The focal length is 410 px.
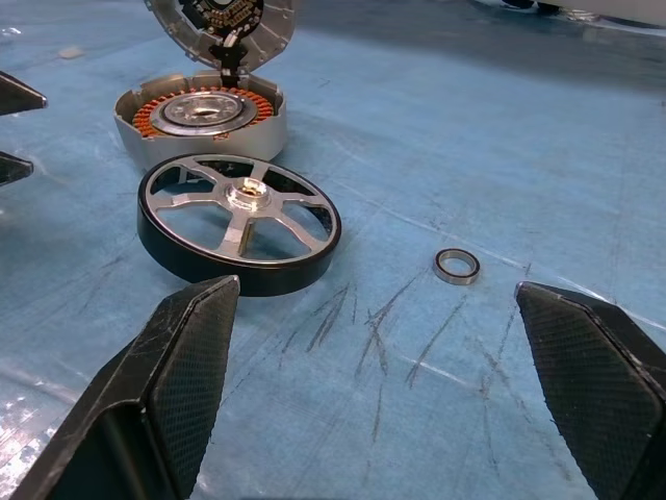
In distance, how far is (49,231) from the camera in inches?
7.77

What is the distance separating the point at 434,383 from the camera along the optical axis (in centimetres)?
14.5

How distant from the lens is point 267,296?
0.16 m

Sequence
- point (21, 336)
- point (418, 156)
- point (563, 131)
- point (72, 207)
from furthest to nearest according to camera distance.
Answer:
1. point (563, 131)
2. point (418, 156)
3. point (72, 207)
4. point (21, 336)

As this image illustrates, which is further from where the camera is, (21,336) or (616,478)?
(21,336)

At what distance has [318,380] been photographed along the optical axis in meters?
0.14

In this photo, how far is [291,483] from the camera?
11.9cm

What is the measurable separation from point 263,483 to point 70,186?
7.69 inches

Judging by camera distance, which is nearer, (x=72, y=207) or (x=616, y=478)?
(x=616, y=478)

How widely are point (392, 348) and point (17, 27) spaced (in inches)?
22.49

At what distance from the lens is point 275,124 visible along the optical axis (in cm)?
23.2

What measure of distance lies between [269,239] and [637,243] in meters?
0.18

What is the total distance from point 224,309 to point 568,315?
0.07 meters

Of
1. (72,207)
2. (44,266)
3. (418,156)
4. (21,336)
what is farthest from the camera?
(418,156)

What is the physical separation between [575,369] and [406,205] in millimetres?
149

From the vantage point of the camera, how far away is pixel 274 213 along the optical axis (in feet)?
0.58

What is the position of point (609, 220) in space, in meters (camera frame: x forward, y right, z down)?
(0.212, 0.146, -0.017)

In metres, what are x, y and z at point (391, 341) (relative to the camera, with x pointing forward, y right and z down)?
(0.157, 0.024, 0.034)

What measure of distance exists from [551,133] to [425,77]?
123 mm

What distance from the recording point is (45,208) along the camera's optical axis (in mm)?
211

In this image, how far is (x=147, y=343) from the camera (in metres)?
0.07

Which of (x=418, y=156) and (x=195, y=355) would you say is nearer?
(x=195, y=355)

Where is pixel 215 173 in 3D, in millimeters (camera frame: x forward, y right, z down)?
(184, -51, -35)
